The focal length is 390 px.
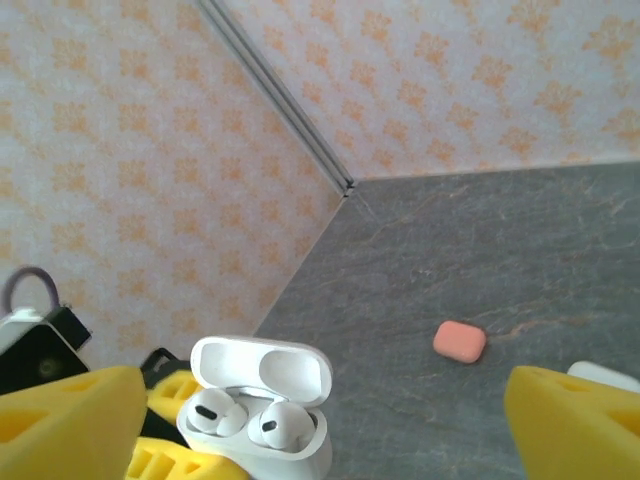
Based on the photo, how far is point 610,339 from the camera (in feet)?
1.276

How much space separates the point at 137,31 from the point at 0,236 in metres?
0.398

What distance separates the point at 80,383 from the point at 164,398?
0.116 metres

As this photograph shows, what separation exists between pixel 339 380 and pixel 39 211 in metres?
0.520

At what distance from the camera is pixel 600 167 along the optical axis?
533 millimetres

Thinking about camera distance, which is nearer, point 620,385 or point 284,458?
point 284,458

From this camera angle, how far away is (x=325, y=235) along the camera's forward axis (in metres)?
0.835

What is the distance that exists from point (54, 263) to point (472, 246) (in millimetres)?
644

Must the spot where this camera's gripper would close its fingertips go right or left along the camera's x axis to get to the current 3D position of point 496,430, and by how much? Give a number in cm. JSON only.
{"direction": "right", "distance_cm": 17.5}

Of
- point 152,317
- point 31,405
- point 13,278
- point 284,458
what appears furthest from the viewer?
point 152,317

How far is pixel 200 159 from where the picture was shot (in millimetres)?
752

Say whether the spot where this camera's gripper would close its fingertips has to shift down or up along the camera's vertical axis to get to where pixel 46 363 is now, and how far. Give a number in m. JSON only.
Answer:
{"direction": "down", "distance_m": 0.020}

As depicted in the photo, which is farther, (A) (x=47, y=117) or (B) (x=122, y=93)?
(B) (x=122, y=93)

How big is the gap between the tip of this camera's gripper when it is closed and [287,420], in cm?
5.1

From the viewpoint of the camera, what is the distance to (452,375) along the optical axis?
0.461 metres

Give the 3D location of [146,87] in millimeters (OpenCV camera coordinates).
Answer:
(-313, -263, 683)

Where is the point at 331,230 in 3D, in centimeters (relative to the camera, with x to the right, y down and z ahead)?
(1.6, -1.3, 83.4)

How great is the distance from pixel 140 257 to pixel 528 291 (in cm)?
61.6

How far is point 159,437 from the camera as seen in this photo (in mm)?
183

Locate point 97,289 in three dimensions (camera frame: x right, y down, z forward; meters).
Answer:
(-0.379, 0.088, 0.650)

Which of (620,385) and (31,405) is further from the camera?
(620,385)

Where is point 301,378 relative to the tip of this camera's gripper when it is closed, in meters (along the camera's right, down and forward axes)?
(-0.009, 0.018, 0.054)

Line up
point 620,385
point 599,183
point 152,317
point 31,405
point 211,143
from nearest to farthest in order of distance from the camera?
point 31,405 < point 620,385 < point 599,183 < point 152,317 < point 211,143

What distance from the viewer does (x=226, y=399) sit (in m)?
0.146

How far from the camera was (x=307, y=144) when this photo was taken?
0.903 meters

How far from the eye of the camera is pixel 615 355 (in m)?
0.377

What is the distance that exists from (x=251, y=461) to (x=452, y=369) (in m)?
0.381
